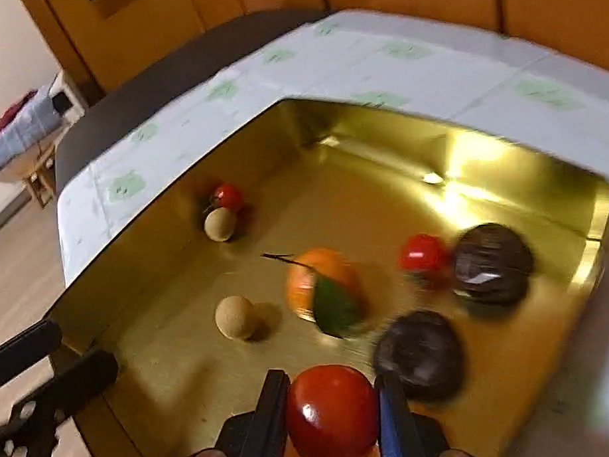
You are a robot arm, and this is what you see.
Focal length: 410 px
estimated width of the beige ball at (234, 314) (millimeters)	25
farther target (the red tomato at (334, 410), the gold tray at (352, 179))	gold tray
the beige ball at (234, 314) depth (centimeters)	23.5
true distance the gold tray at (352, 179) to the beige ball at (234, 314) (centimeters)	14.1
